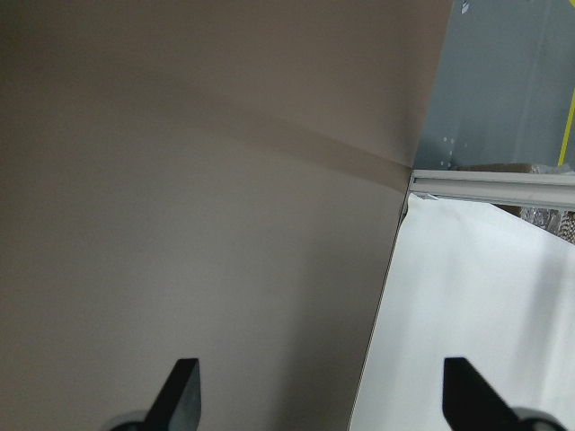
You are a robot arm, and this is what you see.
3D dist point 374,271 to point 138,58 (centimeters) ... 31.7
nearer of point 210,77 and point 457,194 ... point 210,77
Euclidean distance point 305,231 to point 207,93 (centimeters) ... 15.9
measured depth of point 374,271 (centimeters) ... 46.6
